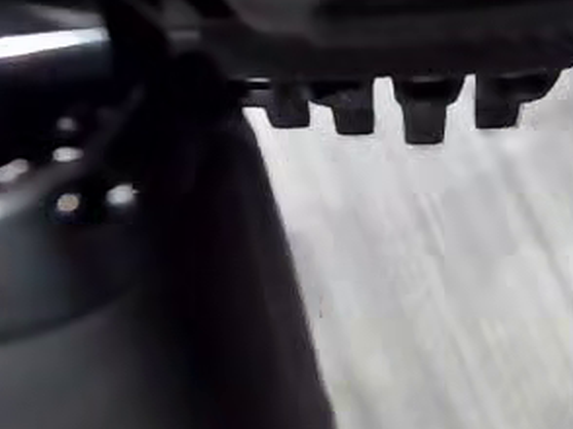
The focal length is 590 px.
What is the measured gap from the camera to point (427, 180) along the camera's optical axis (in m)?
0.622

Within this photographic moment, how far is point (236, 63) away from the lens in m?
0.074

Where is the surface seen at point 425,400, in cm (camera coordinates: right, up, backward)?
(15.9, -21.0, -67.0)

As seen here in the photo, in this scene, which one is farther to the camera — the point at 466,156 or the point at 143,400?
the point at 466,156

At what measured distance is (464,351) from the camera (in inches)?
25.13

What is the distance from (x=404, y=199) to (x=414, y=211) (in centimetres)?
1.7

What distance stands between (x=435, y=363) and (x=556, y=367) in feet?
0.414

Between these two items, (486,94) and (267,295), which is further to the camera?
(486,94)

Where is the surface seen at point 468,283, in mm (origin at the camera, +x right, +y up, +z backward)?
(196, -74, -622)

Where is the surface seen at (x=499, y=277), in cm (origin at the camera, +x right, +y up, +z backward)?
(22.4, -6.6, -60.6)

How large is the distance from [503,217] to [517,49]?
0.564 meters

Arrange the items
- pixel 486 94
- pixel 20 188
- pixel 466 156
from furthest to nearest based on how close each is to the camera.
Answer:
pixel 466 156, pixel 486 94, pixel 20 188

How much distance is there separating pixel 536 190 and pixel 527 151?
0.041m

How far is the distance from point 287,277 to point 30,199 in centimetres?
3.4

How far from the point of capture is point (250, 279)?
63 millimetres

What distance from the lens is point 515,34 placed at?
0.195 feet

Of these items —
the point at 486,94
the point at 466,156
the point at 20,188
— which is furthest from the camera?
the point at 466,156

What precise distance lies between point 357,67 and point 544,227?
0.560 meters

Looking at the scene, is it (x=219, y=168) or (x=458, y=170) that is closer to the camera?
(x=219, y=168)

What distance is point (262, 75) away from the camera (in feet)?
0.261

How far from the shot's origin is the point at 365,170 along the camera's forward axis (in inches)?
25.69

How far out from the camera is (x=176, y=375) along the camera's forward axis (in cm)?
5.6

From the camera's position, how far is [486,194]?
0.596 metres
